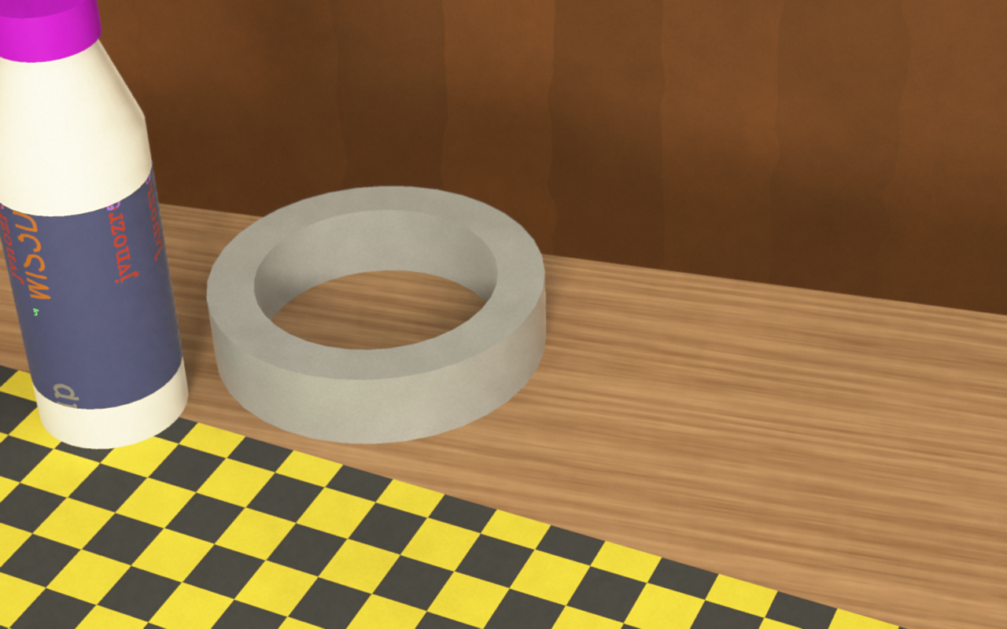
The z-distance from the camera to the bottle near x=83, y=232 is 0.532 metres.
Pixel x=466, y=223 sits 0.626 metres from the camera.
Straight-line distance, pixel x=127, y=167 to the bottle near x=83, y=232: 0.022 metres.
